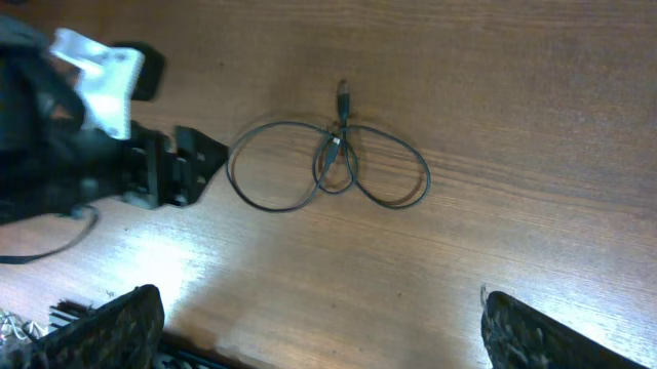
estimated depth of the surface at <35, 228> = 23.1 inches.
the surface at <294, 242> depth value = 17.5 inches.
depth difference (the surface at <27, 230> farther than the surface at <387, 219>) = 7.4 inches.
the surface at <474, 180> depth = 14.7 inches.
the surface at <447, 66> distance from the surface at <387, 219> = 7.4 inches.
